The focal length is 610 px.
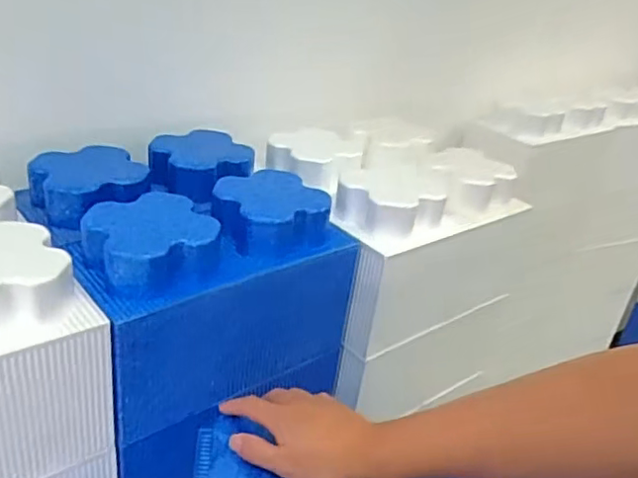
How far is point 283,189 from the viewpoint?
692mm

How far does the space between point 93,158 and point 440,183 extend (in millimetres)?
431

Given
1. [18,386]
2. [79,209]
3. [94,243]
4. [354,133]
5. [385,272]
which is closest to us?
[18,386]

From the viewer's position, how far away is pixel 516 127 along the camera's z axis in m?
1.19

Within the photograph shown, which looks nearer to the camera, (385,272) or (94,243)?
(94,243)

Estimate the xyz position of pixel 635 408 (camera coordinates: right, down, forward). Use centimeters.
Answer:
(18.5, 10.0, 36.9)

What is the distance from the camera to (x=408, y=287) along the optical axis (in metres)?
0.74

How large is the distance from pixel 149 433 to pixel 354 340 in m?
0.27

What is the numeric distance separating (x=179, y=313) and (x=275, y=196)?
0.18m

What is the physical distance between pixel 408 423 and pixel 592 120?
3.536 ft

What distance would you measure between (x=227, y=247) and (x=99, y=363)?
7.32 inches

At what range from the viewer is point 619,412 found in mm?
373

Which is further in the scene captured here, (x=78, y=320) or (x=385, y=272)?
(x=385, y=272)

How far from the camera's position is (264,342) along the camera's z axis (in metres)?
0.68

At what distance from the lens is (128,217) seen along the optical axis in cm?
58.6

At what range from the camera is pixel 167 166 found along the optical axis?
746mm

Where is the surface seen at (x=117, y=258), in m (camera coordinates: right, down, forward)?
(-0.179, 0.017, 0.534)

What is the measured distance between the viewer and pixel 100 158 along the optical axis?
0.69 metres

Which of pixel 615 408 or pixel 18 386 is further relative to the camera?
pixel 18 386

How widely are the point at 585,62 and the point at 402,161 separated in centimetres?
96.9

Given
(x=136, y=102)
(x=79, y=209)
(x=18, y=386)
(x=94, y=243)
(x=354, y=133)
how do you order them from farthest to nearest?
(x=354, y=133) → (x=136, y=102) → (x=79, y=209) → (x=94, y=243) → (x=18, y=386)

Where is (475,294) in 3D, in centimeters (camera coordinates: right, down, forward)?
(22.1, 7.9, 87.8)

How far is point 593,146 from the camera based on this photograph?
128.7 cm
